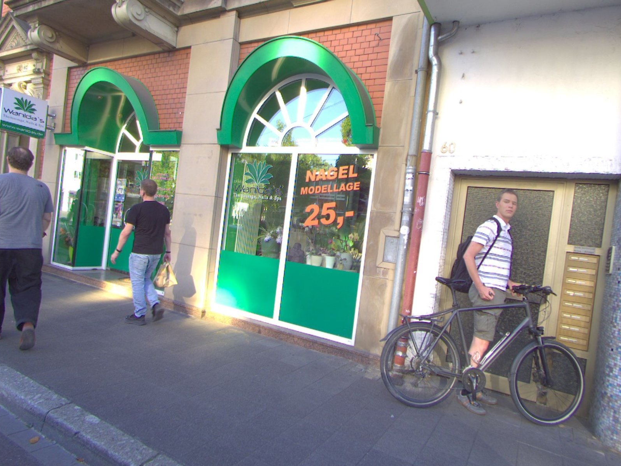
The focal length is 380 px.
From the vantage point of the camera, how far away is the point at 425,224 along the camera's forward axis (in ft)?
13.4

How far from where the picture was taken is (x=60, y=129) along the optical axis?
7.77m

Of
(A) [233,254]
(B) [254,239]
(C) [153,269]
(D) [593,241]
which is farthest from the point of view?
(B) [254,239]

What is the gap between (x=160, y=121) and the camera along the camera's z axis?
634cm

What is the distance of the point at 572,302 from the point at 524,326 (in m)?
0.77

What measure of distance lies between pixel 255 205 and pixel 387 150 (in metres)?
2.54

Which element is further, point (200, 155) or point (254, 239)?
point (254, 239)

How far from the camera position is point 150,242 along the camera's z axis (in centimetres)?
482

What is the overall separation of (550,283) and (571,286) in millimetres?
178

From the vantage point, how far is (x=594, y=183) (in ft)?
11.8

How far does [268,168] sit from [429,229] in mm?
2321

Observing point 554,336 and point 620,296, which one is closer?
point 620,296

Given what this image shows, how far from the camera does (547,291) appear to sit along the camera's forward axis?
3.20 m

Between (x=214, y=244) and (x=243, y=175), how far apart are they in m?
1.08

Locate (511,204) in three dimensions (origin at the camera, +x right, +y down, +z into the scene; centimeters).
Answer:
(185, -25, 342)

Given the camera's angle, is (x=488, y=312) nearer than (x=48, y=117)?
Yes

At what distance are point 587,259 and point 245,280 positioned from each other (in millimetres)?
4023

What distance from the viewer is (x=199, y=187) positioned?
5.71 m

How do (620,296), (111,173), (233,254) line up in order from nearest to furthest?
1. (620,296)
2. (233,254)
3. (111,173)

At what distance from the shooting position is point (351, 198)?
10566 millimetres

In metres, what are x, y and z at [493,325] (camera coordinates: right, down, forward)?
(1.64, 0.80, 3.34)

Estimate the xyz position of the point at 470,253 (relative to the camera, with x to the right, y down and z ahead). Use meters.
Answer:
(1.48, 0.18, 3.47)

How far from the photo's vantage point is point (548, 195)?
12.3ft
